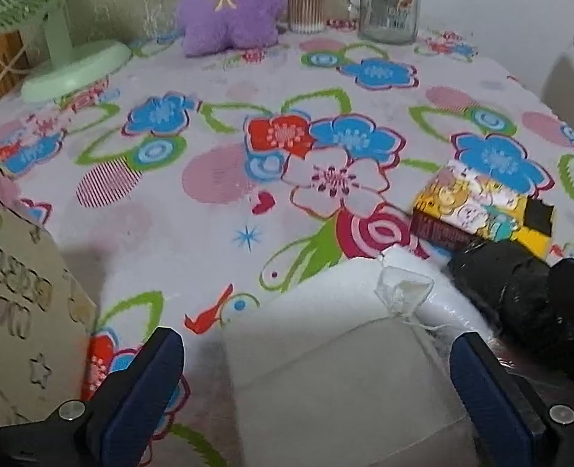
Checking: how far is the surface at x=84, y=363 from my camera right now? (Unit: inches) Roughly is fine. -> 6
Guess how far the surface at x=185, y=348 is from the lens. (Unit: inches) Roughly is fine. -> 6
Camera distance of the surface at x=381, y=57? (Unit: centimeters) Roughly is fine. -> 40
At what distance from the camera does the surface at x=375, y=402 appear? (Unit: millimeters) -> 106
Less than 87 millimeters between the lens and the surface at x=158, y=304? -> no
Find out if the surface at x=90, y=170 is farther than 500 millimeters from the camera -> no
